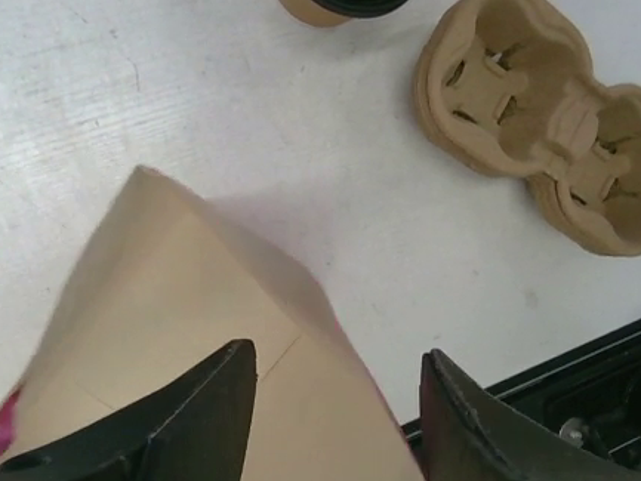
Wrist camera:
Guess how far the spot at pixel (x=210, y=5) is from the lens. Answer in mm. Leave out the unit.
376
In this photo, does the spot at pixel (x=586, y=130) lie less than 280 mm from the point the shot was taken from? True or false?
false
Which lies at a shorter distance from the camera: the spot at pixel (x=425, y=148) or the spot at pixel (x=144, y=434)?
spot at pixel (x=144, y=434)
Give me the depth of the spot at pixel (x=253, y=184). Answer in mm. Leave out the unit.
392
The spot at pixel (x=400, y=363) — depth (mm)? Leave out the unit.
431
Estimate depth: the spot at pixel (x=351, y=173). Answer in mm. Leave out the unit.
408
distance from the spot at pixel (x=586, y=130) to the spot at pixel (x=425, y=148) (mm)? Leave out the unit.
108
